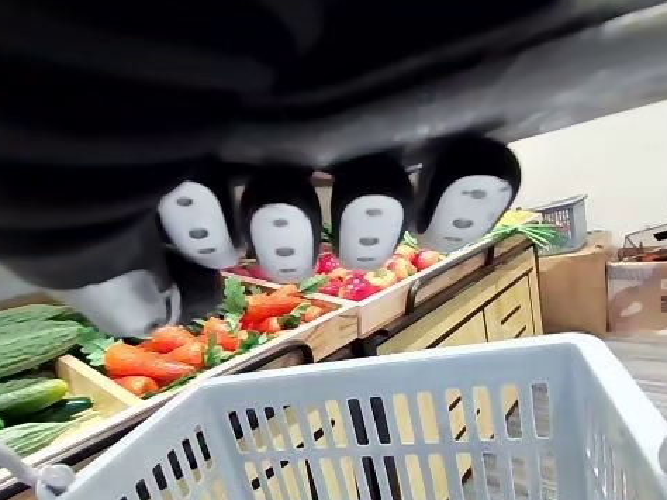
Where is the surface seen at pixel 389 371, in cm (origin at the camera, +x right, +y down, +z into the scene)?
(3.4, 7.4, 26.0)

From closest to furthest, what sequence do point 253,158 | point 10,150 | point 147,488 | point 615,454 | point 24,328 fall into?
point 10,150 < point 253,158 < point 615,454 < point 147,488 < point 24,328

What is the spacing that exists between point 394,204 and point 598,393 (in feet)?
0.516

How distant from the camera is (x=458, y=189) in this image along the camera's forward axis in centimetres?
8.2

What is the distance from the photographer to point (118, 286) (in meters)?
0.082

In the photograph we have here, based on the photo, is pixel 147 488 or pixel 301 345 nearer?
pixel 147 488

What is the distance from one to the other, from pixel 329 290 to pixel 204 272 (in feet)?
2.602

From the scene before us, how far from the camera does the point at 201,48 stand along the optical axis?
54 mm

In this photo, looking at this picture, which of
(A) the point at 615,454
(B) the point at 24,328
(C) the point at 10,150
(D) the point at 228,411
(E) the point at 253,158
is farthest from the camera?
(B) the point at 24,328

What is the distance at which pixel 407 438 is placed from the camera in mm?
284

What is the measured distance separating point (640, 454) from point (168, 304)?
0.148m

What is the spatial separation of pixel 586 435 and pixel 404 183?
0.640 ft

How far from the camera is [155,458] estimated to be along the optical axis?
23.2 cm

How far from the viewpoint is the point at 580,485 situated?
217 mm

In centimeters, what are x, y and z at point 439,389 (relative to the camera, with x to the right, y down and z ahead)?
(6.4, 8.5, 26.0)

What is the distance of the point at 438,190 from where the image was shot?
0.084 m

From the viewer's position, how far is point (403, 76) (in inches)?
2.74

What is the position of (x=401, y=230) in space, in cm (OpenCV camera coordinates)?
(1.4, -0.4, 9.0)

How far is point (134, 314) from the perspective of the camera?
8.9 centimetres

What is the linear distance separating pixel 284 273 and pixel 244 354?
56.4cm

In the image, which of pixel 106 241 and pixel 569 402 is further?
pixel 569 402

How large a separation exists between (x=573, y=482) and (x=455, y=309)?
897 millimetres

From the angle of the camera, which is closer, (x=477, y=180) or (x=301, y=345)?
(x=477, y=180)
